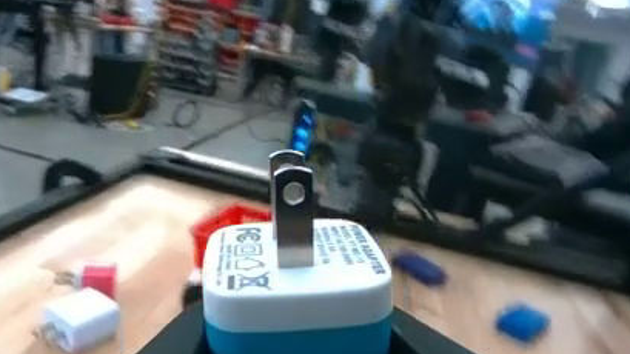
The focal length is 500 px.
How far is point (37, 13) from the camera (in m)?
3.674
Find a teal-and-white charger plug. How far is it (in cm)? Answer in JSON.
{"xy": [299, 331], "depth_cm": 8.3}
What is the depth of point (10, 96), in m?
4.023
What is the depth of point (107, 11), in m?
4.612
